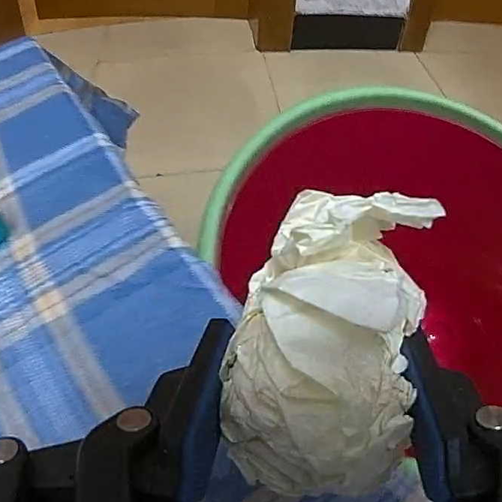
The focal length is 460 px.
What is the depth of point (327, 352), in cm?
9.0
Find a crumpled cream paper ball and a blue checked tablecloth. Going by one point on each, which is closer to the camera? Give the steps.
Crumpled cream paper ball: at (326, 356), depth ≈ 8.9 cm
Blue checked tablecloth: at (63, 258), depth ≈ 18.2 cm
Comparison: 8.9 < 18.2
Answer: crumpled cream paper ball
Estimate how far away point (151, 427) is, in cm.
7.2
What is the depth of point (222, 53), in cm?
128.1
